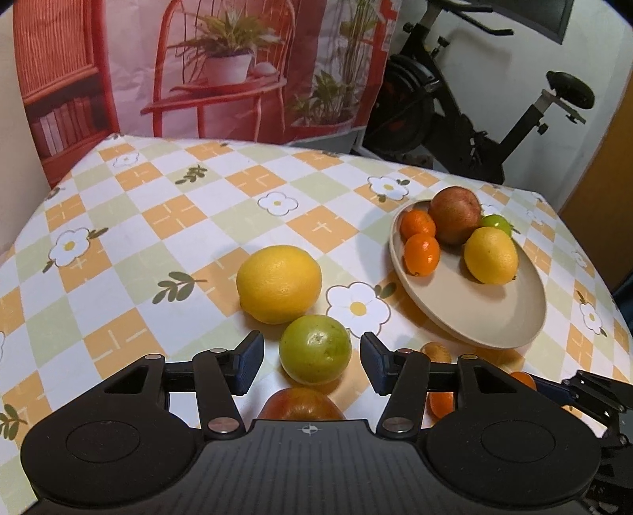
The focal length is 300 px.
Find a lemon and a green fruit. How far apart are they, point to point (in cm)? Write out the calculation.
Lemon: pixel (277, 281), depth ≈ 18.9 cm
Green fruit: pixel (315, 346), depth ≈ 17.2 cm
Difference across the image ≈ 4.5 cm
Depth difference = 18.9 − 17.2 = 1.7 cm
Total distance = √(difference across the image² + depth difference²) = √(4.5² + 1.7²) = 4.8 cm
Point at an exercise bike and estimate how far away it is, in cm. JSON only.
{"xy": [405, 120], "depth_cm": 115.4}
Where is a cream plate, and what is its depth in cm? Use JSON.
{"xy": [486, 315], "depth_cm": 24.9}
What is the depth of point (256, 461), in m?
0.048
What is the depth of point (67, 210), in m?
0.265
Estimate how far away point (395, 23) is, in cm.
84.0
